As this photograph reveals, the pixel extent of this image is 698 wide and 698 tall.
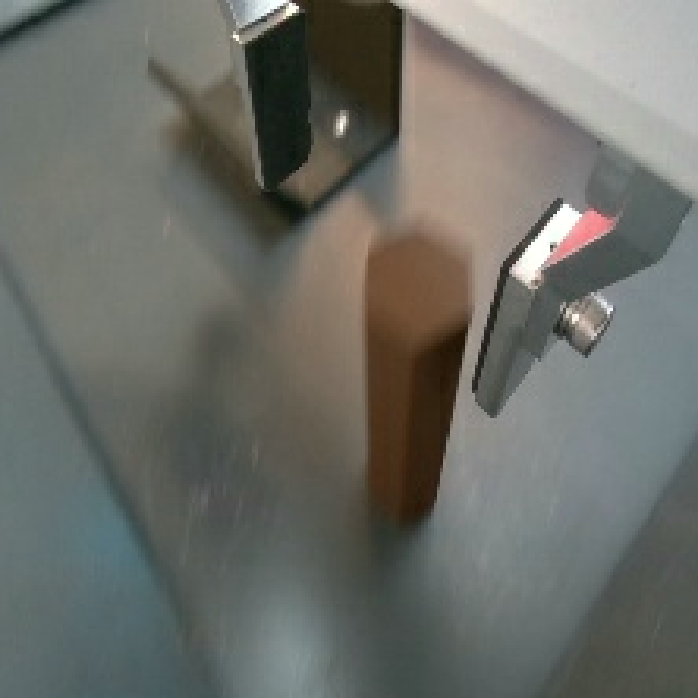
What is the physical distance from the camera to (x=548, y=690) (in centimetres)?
17.7

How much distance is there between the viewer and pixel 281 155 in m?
0.16

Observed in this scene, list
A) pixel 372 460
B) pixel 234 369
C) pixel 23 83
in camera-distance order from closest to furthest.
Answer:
pixel 372 460 → pixel 234 369 → pixel 23 83

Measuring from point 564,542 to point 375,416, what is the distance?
0.10 meters

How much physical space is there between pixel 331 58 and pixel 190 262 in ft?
0.46

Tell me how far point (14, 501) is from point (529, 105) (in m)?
0.33

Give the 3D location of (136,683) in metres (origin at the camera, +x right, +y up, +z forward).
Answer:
(-0.070, -0.083, 0.162)

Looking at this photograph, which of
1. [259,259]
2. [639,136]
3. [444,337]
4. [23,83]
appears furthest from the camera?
[23,83]

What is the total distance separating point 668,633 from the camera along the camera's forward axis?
158mm

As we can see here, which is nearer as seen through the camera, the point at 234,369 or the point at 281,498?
the point at 281,498

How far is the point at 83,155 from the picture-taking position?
32.7 centimetres

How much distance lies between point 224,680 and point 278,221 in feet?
0.60

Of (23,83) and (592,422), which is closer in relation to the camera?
(592,422)

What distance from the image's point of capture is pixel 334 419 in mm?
231

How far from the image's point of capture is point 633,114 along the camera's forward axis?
0.07 metres

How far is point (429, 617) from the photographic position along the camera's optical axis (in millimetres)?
191

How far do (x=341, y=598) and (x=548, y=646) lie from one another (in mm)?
80

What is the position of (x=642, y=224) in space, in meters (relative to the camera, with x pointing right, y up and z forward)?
(0.053, 0.017, 0.086)

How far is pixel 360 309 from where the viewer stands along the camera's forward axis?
258mm

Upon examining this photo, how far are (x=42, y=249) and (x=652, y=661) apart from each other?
1.092ft

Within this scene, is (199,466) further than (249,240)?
No

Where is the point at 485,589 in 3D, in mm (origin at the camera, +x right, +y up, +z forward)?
(55, -72, 194)

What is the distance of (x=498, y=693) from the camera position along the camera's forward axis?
178 mm
